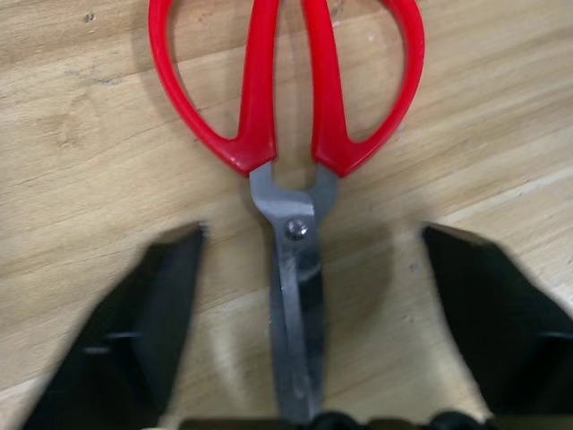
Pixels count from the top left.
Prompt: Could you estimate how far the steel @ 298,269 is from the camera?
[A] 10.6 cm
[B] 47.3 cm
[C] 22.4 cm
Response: [A]

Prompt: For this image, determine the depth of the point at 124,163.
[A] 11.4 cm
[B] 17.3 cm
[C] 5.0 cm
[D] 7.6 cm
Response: [A]

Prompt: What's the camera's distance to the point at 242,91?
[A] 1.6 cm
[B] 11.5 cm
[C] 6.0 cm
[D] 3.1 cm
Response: [B]

